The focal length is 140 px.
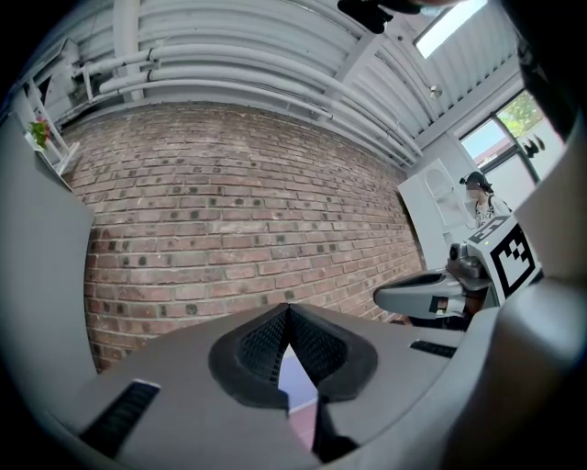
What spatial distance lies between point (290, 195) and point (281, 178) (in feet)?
0.386

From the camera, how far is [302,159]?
0.854m

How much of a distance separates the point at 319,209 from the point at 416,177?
4.242 feet

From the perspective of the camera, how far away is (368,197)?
1.036 meters

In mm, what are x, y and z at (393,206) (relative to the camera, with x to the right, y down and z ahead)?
(1007, -294, 1214)

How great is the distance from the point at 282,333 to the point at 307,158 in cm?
100.5

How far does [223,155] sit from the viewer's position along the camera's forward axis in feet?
2.042

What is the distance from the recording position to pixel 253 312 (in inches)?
3.18

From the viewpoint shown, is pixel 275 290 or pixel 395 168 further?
pixel 395 168

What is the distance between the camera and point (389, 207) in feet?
3.829

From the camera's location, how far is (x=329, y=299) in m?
0.600

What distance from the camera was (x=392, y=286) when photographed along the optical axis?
0.476ft

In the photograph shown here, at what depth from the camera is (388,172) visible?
1548 millimetres

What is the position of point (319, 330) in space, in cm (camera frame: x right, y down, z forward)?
(1.4, 5.2, 6.5)

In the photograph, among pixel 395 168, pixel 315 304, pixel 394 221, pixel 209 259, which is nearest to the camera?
pixel 209 259

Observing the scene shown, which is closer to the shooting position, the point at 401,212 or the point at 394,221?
the point at 394,221

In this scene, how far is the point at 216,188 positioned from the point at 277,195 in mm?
286

